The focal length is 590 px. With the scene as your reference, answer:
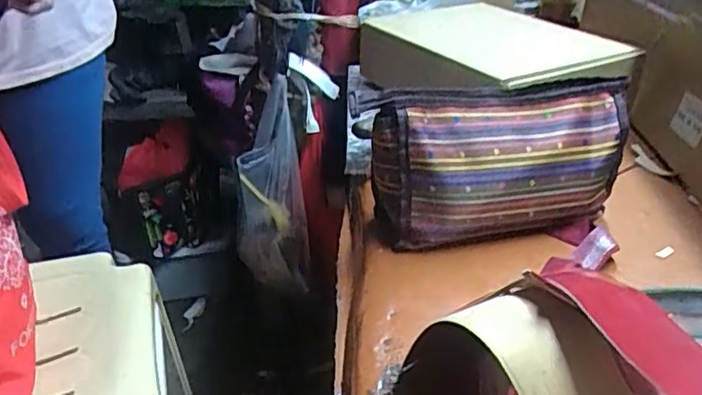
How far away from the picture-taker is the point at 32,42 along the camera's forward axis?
0.774m

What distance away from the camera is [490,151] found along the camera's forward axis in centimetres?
46.3

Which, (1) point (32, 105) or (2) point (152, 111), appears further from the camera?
(2) point (152, 111)

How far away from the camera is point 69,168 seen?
91.4 cm

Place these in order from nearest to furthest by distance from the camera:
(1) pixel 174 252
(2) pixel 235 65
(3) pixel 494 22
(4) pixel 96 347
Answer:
1. (4) pixel 96 347
2. (3) pixel 494 22
3. (2) pixel 235 65
4. (1) pixel 174 252

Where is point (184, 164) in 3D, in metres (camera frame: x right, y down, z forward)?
(-0.347, -0.069, 1.231)

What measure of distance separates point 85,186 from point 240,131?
30.1cm

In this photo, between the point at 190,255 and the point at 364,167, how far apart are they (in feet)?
2.835

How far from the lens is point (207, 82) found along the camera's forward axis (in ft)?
3.497

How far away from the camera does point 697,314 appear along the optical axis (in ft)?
1.168

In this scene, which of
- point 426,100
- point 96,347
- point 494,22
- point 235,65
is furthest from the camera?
point 235,65

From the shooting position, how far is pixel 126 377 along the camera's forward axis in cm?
65.8

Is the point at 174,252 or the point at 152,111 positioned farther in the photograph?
the point at 152,111

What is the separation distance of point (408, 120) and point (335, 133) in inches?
19.49

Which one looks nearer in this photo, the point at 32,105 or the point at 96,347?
the point at 96,347

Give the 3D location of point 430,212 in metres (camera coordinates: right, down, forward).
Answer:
(0.064, 0.012, 0.470)

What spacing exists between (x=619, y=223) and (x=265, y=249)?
0.667 metres

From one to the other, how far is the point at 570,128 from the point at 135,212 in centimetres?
98.7

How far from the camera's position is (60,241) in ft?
3.184

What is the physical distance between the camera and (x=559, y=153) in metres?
0.478

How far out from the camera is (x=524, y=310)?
31.0cm

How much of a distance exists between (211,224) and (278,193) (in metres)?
0.359

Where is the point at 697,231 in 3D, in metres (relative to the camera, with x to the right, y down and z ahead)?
(0.296, 0.029, 0.504)
